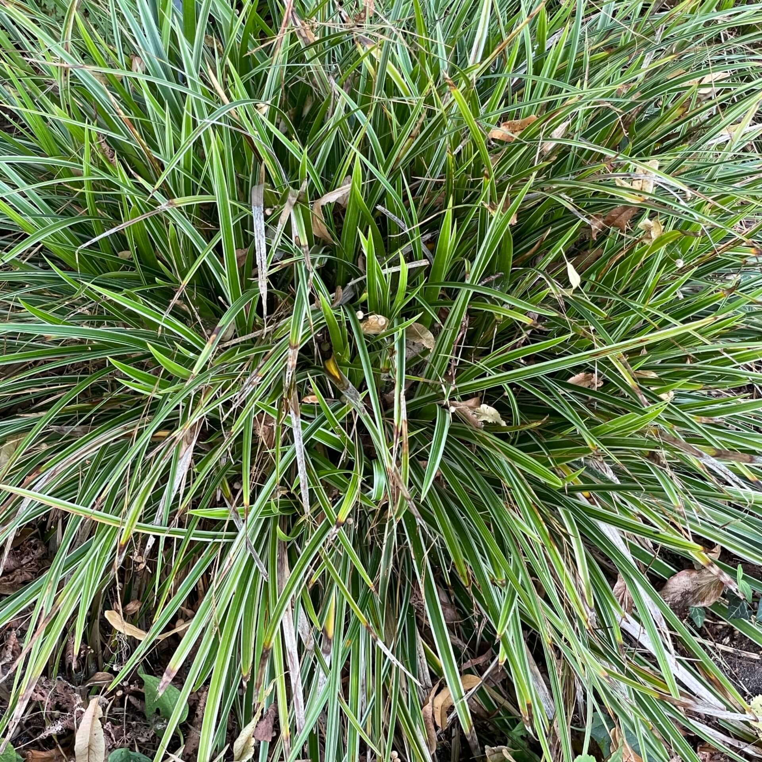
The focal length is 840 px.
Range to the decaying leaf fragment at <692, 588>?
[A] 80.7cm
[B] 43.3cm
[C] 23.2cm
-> A
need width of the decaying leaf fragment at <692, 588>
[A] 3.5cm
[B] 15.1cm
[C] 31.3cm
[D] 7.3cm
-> A
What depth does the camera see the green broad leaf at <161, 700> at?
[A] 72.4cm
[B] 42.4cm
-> A
